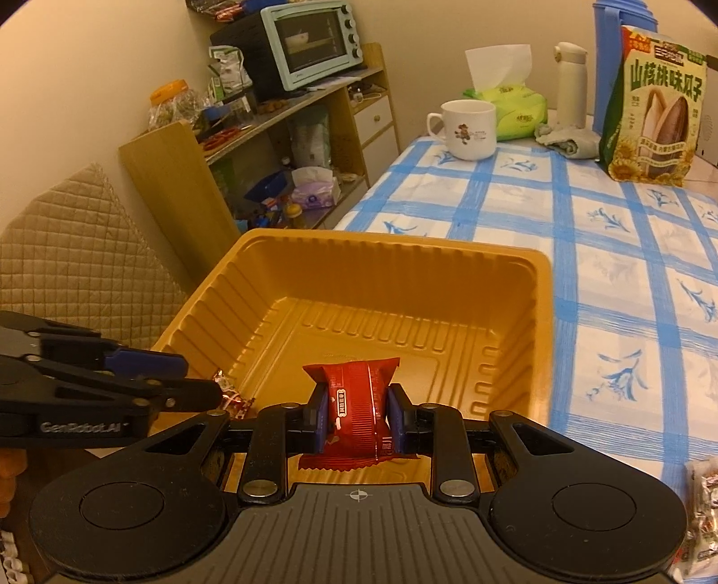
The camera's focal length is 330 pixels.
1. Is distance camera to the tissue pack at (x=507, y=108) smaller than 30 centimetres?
No.
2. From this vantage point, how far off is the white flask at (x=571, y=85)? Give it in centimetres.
45.3 centimetres.
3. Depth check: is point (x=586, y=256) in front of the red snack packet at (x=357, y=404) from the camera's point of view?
No.
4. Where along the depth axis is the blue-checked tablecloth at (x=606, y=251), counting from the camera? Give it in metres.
0.287 metres.
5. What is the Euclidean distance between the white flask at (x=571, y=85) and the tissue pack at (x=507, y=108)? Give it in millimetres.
196 millimetres.
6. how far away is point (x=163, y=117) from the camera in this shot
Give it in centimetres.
67.4 centimetres.
